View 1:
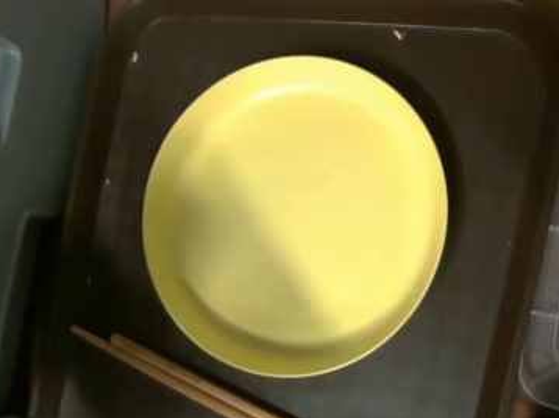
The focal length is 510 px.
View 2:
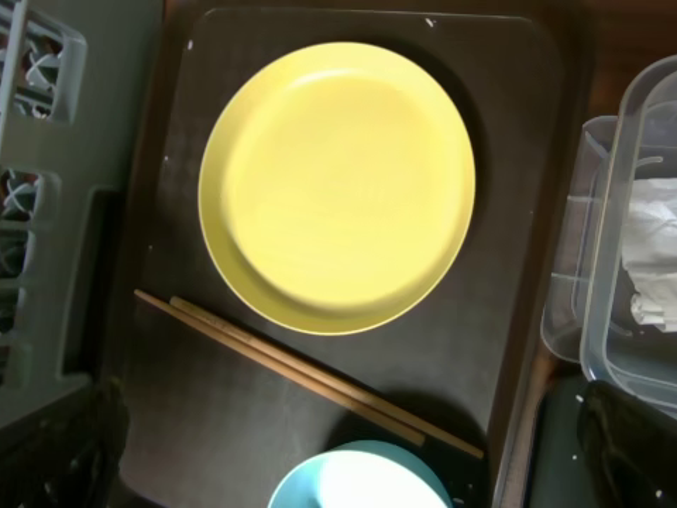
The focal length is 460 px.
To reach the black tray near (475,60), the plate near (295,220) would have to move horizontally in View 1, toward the right.
